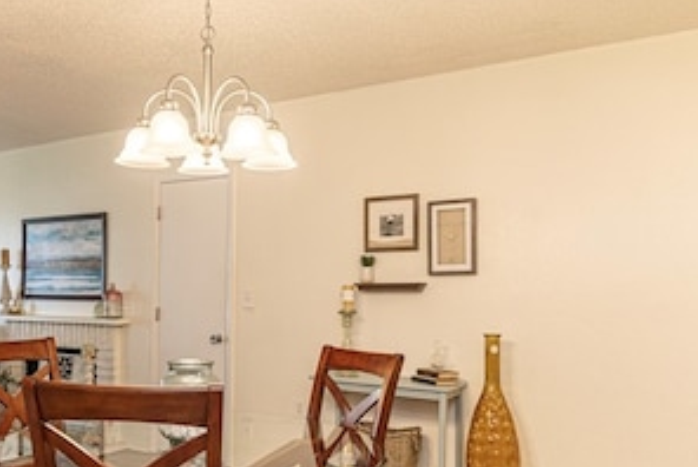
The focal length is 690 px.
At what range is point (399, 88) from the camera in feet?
13.8

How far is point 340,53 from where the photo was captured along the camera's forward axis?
367 centimetres

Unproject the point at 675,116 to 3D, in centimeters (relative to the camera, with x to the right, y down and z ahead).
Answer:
(146, -52, 362)

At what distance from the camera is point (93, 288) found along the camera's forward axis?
5228 mm

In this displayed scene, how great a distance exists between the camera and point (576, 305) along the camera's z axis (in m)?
3.73

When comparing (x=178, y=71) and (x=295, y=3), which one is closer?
(x=295, y=3)

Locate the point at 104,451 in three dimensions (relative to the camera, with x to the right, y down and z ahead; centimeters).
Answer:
(-72, 65, 191)

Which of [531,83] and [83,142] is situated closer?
[531,83]

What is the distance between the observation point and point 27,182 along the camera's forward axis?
5.66m

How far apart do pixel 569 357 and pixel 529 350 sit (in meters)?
0.19

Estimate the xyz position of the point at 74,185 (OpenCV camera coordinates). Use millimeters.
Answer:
(-2252, -400, 5390)

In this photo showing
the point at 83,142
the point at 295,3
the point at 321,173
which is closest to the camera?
the point at 295,3

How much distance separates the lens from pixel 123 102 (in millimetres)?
4427

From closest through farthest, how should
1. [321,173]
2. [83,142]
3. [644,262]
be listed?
[644,262] → [321,173] → [83,142]

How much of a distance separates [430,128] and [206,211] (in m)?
1.60

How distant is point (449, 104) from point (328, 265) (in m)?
1.14

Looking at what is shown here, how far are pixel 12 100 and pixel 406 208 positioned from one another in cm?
258

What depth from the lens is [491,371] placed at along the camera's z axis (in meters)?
3.66

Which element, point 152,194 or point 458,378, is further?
point 152,194

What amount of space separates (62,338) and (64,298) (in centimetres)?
36

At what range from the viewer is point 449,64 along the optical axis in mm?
3946

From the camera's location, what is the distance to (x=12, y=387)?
514 cm

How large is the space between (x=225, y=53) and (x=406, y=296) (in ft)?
5.53
